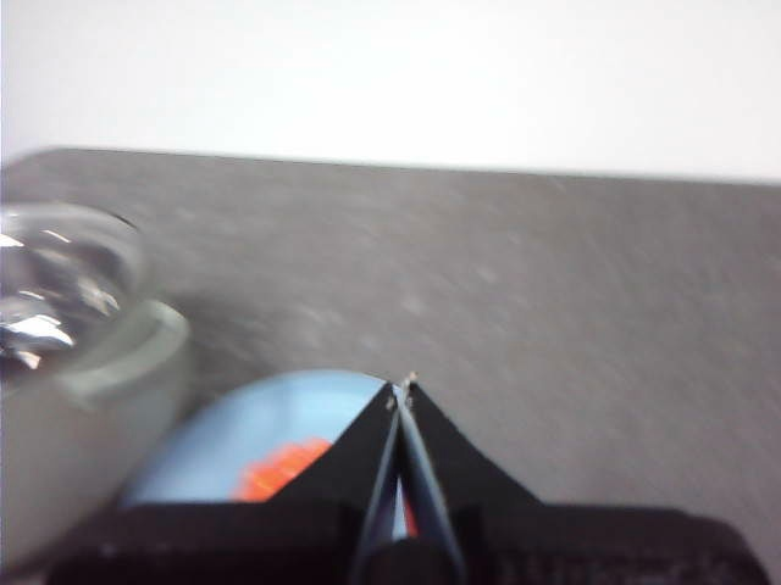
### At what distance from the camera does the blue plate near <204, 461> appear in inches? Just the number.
14.7

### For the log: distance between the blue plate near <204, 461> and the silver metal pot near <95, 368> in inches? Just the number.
4.5

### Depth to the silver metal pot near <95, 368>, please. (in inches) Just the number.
11.5

